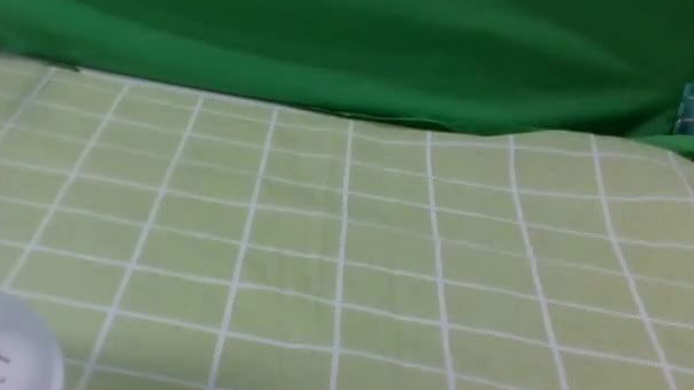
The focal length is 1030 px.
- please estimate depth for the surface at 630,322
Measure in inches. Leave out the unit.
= 18.8
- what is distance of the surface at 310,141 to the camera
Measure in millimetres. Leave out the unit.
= 600
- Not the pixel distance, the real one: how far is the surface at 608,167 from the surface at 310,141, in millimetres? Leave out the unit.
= 172
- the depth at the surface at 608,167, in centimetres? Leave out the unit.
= 61.9
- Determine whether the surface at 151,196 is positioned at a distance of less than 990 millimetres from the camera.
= Yes
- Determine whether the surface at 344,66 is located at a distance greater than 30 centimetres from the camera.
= Yes
